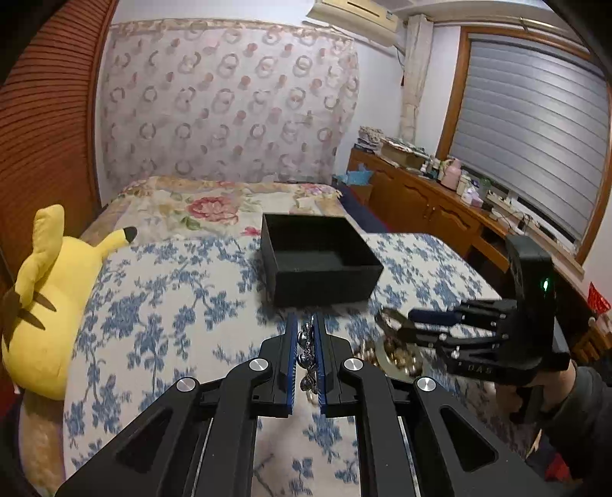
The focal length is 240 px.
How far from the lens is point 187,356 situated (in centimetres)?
18.9

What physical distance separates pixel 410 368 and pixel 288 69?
219.2 cm

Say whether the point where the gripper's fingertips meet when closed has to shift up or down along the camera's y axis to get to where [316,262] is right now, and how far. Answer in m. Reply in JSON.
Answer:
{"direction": "up", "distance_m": 0.032}

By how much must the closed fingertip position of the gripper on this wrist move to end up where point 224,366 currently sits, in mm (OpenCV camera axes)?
(-74, 62, 61)

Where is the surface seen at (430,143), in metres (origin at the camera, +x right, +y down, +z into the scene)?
(1.144, -1.072, 1.741)

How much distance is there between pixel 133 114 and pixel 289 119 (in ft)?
4.533

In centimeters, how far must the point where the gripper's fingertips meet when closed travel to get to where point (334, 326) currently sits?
13.5

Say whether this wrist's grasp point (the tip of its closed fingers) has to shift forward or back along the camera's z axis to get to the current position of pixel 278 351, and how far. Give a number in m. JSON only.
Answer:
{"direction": "back", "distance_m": 0.041}

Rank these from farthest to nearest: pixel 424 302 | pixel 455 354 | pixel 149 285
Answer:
pixel 424 302
pixel 149 285
pixel 455 354

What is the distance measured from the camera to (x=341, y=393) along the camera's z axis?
0.221 feet

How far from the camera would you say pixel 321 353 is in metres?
0.087

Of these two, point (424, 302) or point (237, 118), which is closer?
point (424, 302)

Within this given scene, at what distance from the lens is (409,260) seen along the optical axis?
1.331 feet

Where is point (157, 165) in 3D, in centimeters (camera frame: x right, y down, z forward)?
(-127.3, -81.1, 160.9)

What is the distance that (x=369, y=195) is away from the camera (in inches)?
77.43

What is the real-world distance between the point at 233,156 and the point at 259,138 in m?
0.276

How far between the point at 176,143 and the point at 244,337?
1988 millimetres

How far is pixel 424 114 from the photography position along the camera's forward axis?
1.710 meters

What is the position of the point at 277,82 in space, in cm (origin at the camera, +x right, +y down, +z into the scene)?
(-24.3, -149.9, 156.5)

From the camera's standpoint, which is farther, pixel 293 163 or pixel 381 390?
pixel 293 163

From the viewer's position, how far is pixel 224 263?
30.8cm

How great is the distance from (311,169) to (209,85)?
124.6cm

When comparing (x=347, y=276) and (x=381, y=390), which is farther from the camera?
(x=347, y=276)

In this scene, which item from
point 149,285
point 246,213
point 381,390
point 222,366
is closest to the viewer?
point 381,390

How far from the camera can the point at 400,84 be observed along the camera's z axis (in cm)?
183.2

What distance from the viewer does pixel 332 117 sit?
1.885 m

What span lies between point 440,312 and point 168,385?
10.84 inches
